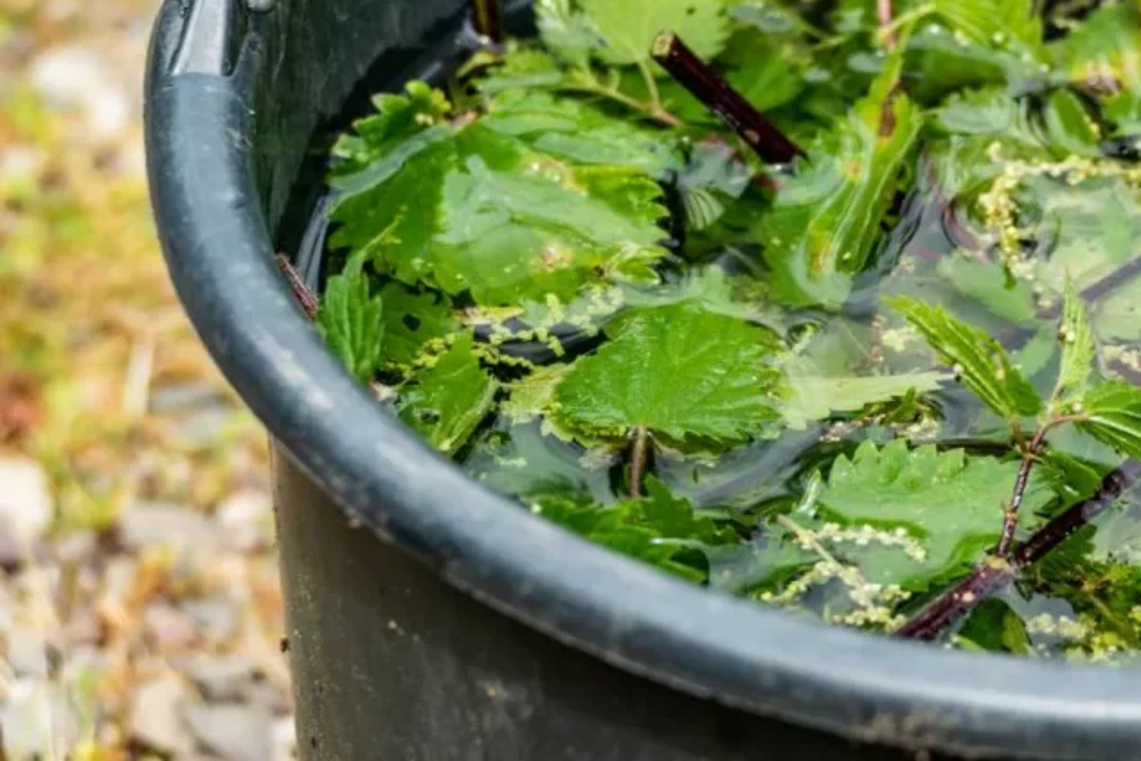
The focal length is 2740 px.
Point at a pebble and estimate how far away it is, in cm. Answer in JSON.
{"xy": [83, 89], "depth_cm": 82.7}
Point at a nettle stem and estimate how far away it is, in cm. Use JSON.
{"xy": [1113, 483], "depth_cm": 46.0}
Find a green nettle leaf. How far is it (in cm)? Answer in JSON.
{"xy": [503, 220], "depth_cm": 49.3}
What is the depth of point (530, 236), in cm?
49.3
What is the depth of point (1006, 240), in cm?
51.1
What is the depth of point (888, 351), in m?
0.489
